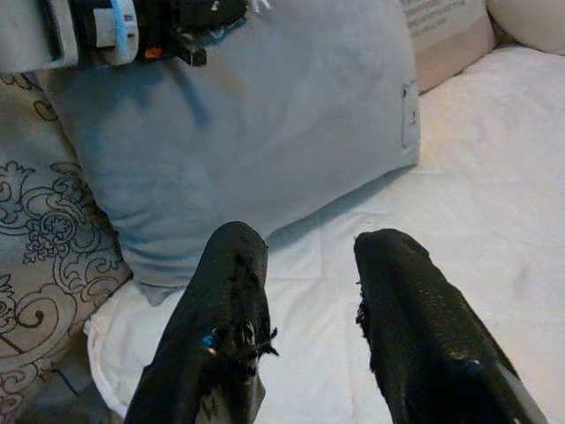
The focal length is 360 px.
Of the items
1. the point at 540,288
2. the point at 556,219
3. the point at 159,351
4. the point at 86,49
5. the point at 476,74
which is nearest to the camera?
the point at 159,351

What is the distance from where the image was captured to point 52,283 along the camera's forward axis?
1.034 ft

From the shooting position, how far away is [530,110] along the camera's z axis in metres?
0.642

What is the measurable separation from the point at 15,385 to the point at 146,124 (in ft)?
0.812

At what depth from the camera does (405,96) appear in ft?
1.379

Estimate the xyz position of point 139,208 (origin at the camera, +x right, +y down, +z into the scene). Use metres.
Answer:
(-0.115, -0.001, 0.299)

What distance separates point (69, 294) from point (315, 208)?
255mm

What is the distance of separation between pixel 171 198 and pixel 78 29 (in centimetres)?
13.5

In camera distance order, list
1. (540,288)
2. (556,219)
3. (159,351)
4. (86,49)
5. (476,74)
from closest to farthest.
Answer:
(159,351)
(86,49)
(540,288)
(556,219)
(476,74)

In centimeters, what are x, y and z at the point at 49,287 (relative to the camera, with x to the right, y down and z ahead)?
(-19.9, 6.7, 31.4)

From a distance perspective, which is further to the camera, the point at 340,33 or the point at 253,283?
the point at 340,33

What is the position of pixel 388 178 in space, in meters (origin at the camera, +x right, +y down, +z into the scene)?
(0.145, -0.042, 0.479)

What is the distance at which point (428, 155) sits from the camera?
52.6 cm

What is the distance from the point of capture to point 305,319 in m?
0.318

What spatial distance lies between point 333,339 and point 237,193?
0.152 metres

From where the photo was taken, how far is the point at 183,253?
0.328 metres

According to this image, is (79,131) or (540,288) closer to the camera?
(79,131)

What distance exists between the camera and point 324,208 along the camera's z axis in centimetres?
43.6

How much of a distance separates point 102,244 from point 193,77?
0.190 meters

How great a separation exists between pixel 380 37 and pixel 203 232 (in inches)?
10.80

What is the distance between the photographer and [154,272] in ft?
1.078

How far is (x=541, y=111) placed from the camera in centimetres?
63.9

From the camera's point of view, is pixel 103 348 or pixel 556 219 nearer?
pixel 103 348
